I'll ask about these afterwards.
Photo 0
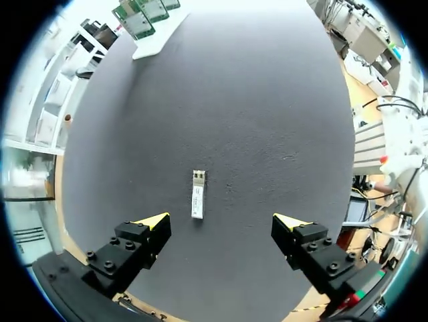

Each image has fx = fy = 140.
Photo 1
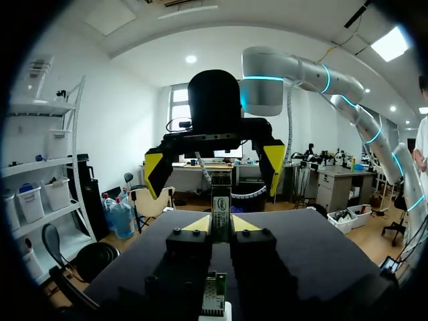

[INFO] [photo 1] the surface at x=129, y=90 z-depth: 194 cm
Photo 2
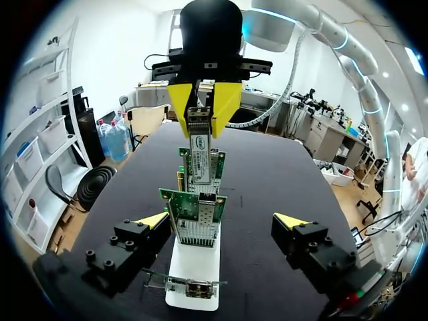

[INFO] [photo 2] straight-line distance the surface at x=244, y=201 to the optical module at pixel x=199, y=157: 22 cm
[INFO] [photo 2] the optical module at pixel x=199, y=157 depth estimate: 13 cm
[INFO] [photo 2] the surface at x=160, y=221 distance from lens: 9 cm
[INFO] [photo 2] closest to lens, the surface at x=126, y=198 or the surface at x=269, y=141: the surface at x=126, y=198
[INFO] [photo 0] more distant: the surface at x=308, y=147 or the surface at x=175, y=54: the surface at x=175, y=54
